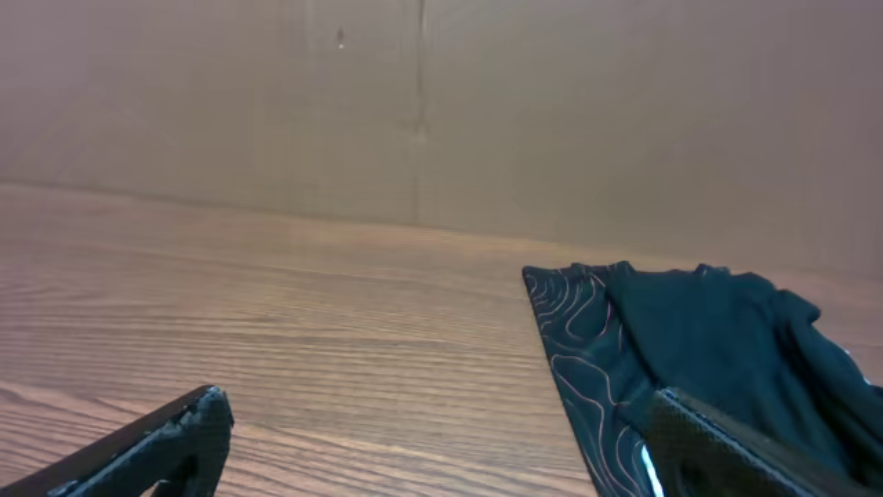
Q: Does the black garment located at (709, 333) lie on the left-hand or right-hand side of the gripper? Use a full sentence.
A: With respect to the fingers, the black garment is located on the right.
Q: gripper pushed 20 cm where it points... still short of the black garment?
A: Yes
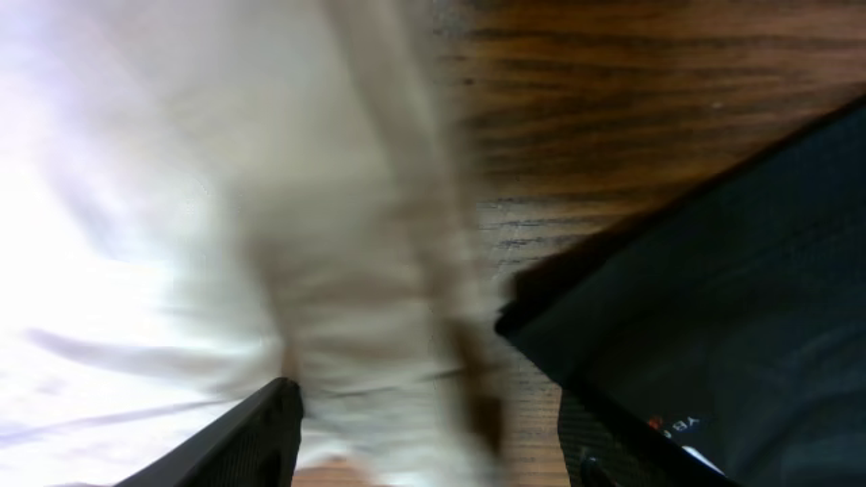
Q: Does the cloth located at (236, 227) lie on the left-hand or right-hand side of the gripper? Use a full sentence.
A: With respect to the fingers, the cloth located at (236, 227) is located on the left.
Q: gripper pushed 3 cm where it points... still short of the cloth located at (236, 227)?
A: No
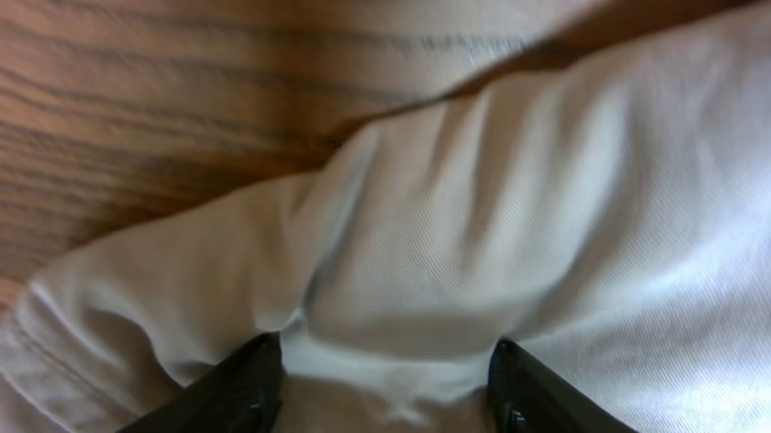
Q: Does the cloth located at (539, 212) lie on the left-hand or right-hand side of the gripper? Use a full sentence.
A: With respect to the fingers, the cloth located at (539, 212) is located on the right.
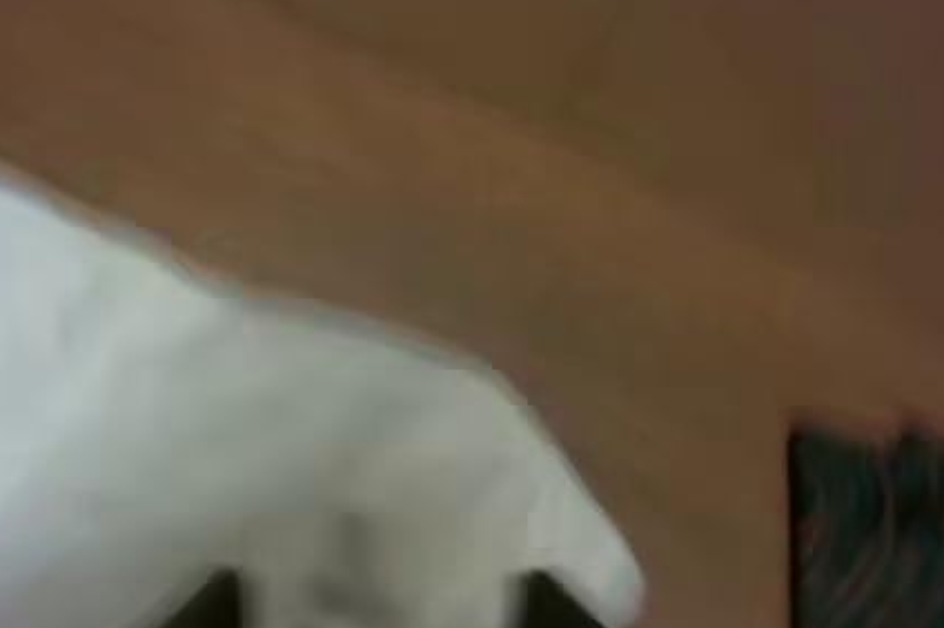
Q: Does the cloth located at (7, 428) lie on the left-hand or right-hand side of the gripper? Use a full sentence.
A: With respect to the fingers, the cloth located at (7, 428) is located on the left.
